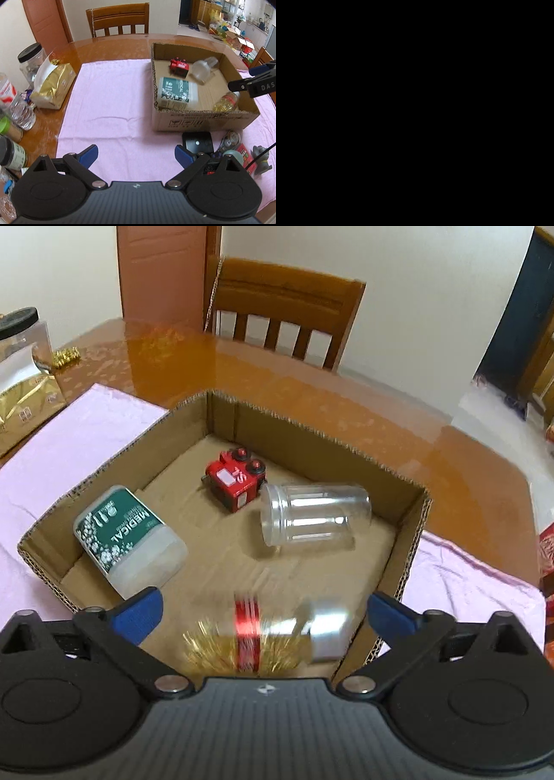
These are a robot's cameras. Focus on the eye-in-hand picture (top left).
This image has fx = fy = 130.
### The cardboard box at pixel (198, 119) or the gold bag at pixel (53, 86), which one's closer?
The nearer one is the cardboard box.

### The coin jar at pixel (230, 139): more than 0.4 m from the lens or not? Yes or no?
No

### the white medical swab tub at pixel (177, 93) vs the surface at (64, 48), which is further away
I think the surface at (64, 48).

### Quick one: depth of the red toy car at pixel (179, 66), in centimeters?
The red toy car at pixel (179, 66) sits about 31.0 cm away.

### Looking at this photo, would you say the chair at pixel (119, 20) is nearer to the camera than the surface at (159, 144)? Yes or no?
No

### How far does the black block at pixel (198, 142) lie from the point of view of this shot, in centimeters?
Its depth is about 23.5 cm.

